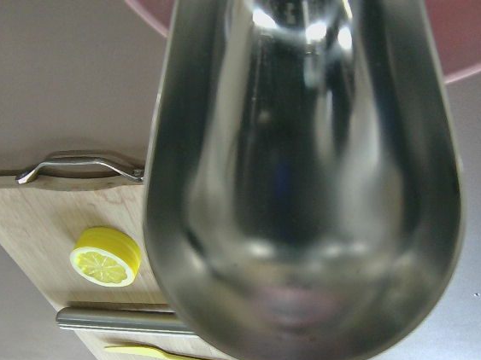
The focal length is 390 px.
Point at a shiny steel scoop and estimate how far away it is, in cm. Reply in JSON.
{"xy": [302, 225], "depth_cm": 11.3}
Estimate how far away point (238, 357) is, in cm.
11.9
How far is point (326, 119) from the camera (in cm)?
11.7
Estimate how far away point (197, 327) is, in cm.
11.9
